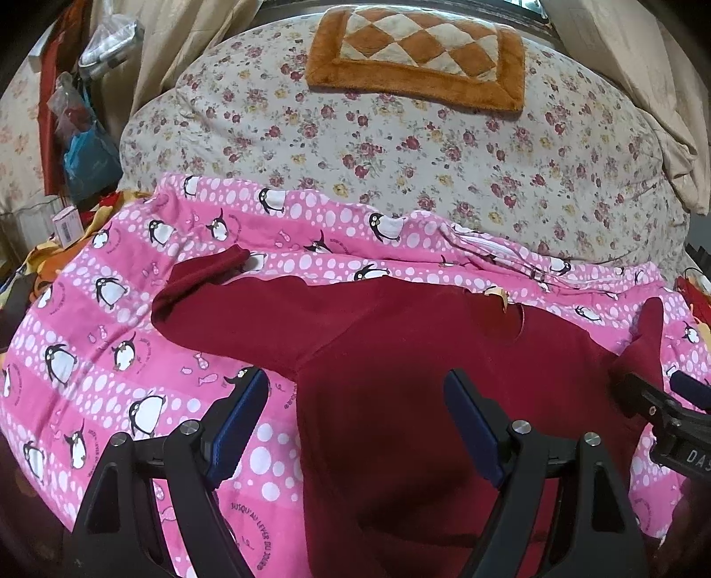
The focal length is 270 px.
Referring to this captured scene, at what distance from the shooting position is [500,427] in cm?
7.1

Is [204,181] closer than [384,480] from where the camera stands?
No

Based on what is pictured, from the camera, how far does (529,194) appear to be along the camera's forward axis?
390mm

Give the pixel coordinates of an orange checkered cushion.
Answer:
[418, 49]

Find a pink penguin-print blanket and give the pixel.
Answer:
(112,339)

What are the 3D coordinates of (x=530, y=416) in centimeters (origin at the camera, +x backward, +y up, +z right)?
(-19.8, -10.9, 16.2)

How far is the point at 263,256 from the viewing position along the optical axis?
0.407 meters

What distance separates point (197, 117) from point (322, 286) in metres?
0.498

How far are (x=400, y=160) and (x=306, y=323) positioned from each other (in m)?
0.306

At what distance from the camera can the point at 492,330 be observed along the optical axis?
0.947 ft

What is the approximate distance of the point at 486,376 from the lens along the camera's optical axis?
235 millimetres

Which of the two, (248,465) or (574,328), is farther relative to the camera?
(574,328)

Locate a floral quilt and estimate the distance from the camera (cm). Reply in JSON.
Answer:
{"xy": [399, 146], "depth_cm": 39.7}

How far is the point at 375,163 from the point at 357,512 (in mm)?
446

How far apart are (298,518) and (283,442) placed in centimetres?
6.3

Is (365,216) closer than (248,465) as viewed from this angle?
No

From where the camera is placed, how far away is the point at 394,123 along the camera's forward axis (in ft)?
1.268

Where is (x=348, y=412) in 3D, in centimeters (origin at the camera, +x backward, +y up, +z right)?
(-19.7, -8.7, -0.6)

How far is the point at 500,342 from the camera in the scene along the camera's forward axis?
274mm

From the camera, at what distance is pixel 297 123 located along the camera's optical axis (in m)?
0.415

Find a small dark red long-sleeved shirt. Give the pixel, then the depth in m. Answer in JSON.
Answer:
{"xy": [399, 356], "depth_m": 0.248}
